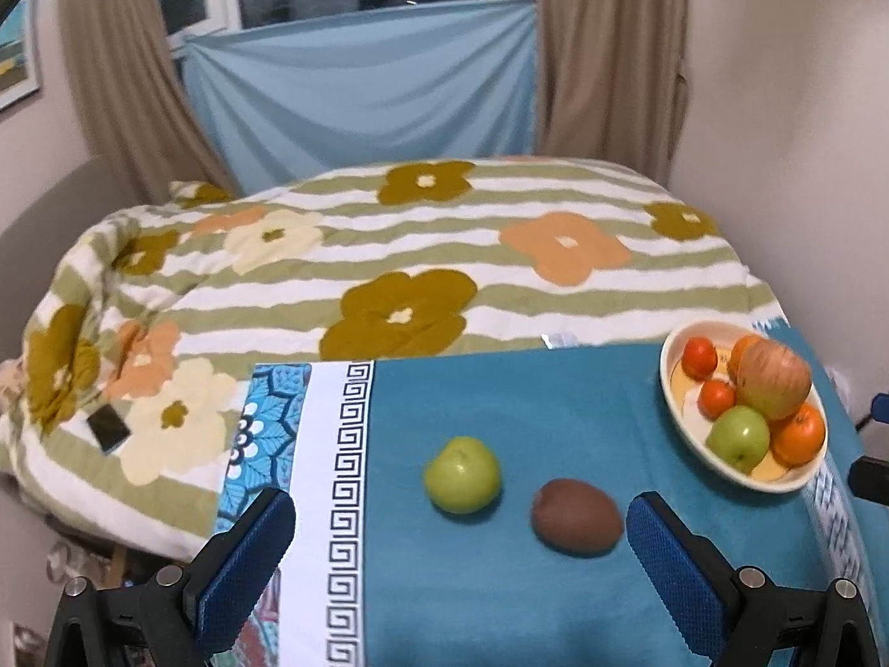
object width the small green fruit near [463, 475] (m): 0.052
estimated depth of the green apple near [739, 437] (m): 0.244
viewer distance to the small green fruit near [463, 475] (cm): 24.7
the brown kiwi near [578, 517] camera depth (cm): 23.5
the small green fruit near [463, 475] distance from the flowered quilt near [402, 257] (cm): 64.0
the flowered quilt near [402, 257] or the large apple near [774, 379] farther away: flowered quilt
